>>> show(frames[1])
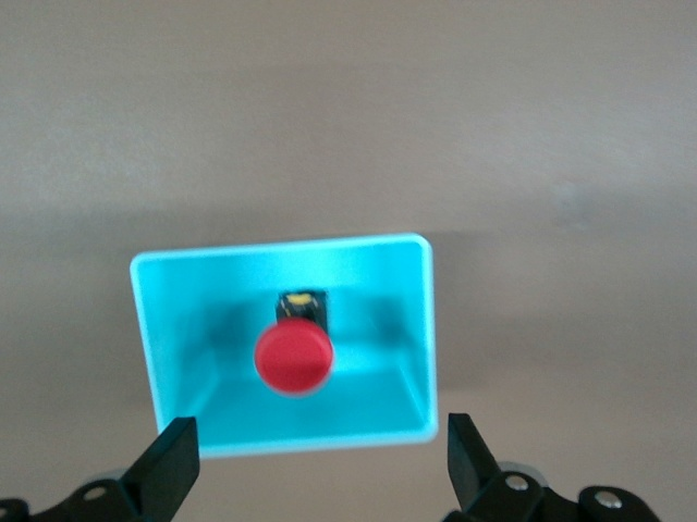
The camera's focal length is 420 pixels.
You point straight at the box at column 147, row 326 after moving 9.1 cm left and 2.8 cm up.
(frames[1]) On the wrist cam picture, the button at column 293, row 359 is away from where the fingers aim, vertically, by 1.3 cm up.
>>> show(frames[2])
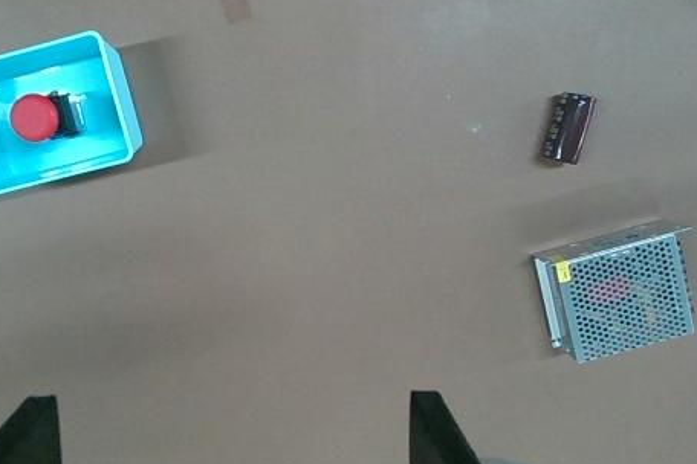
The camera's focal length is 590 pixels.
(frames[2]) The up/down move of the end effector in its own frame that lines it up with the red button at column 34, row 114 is 9.0 cm up.
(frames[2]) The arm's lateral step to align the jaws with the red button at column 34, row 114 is 18.2 cm left.
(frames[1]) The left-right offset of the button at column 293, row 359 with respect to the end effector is 1.8 cm left.
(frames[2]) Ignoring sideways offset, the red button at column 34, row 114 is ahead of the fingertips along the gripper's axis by 31.5 cm.
